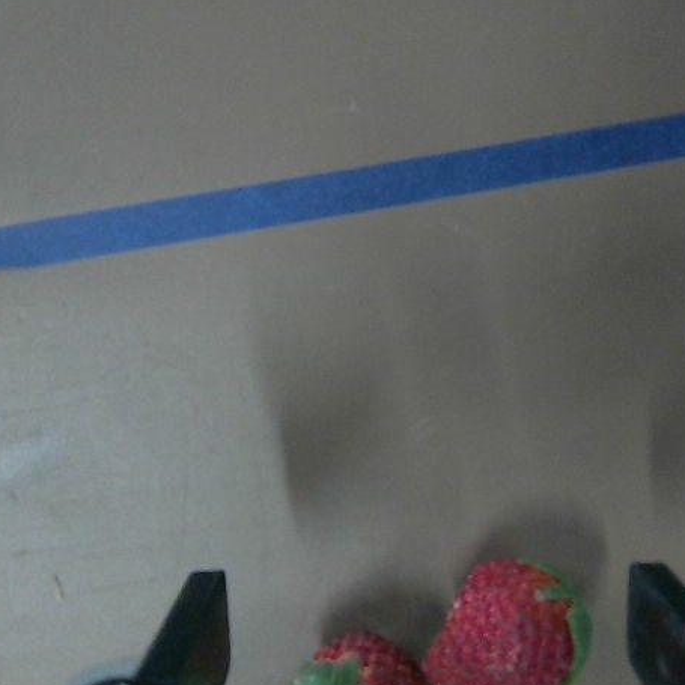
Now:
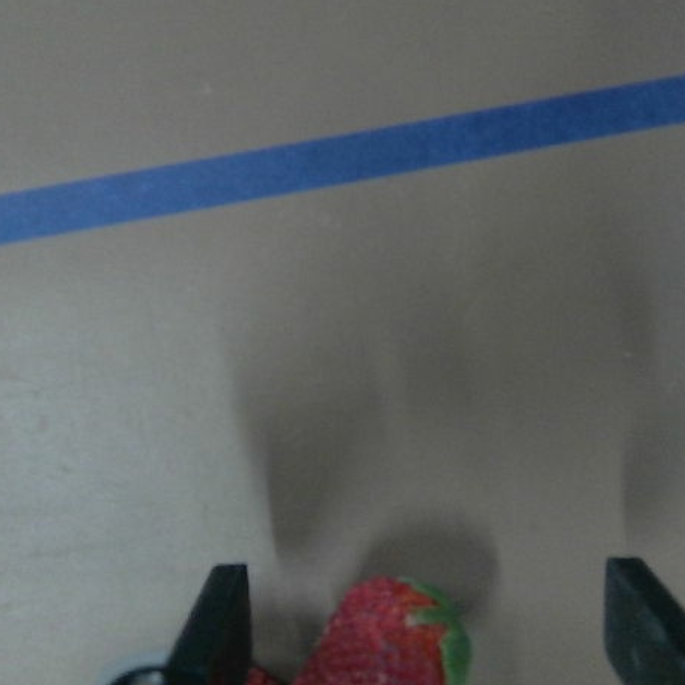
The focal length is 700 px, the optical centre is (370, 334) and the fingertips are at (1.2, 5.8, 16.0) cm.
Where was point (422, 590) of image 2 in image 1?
[544, 569]
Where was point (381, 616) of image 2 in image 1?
[512, 591]
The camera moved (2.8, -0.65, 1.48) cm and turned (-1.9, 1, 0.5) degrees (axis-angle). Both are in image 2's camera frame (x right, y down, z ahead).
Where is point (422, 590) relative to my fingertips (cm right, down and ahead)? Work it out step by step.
In image 1: (544, 569)
Lens distortion: small
Corrected for the turn = (544, 569) rotated by (1.9, -1, -0.5) degrees = (531, 541)
Disparity in x = 531 - 422 = 109 px
Pixels from centre = 531 - 370 = 161 px
Depth = (focal length · move right - pixels from centre · move ahead) / disparity = (700 · 2.8 - 161 · 1.48) / 109 = (1960 - 238.28) / 109 = 1721.72 / 109 = 15.8 cm
Right of the camera = (x - centre x) · depth / focal length = (422 - 370) · 15.8 / 700 = 1.2 cm
Down from the camera = (y - centre y) · depth / focal length = (590 - 334) · 15.8 / 700 = 5.8 cm
Offset = (right, down, depth) - fingertips = (1.2, 5.8, 15.8) - (1.2, 5.8, 16.0) = (0.0, 0.0, -0.2) cm
Would the fingertips close on that exact spot? yes
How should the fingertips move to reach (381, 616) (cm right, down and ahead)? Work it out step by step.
In image 1: (512, 591)
Lens distortion: small
Corrected for the turn = (512, 591) rotated by (1.9, -1, -0.5) degrees = (500, 563)
Disparity in x = 500 - 381 = 119 px
Pixels from centre = 500 - 370 = 130 px
Depth = (focal length · move right - pixels from centre · move ahead) / disparity = (700 · 2.8 - 130 · 1.48) / 119 = (1960 - 192.4) / 119 = 1767.6 / 119 = 14.9 cm
Right of the camera = (x - centre x) · depth / focal length = (381 - 370) · 14.9 / 700 = 0.2 cm
Down from the camera = (y - centre y) · depth / focal length = (616 - 334) · 14.9 / 700 = 6.0 cm
Offset = (right, down, depth) - fingertips = (0.2, 6.0, 14.9) - (1.2, 5.8, 16.0) = (-1.0, 0.2, -1.1) cm
Would the fingertips close on that exact spot? yes
